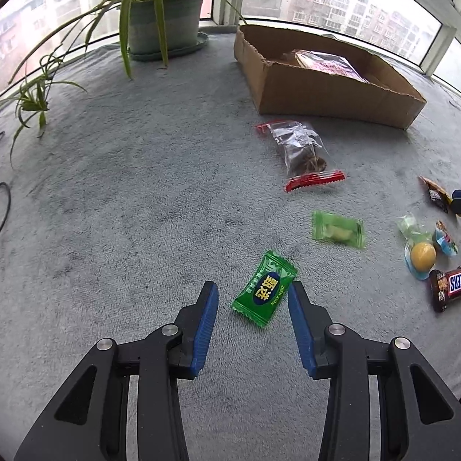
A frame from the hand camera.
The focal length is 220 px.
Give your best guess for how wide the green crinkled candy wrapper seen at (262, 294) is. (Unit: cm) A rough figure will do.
2
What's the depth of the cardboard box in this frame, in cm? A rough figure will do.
18
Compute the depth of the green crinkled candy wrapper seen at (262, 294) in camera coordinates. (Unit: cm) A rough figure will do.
13
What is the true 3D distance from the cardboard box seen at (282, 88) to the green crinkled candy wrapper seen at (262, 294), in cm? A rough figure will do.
18
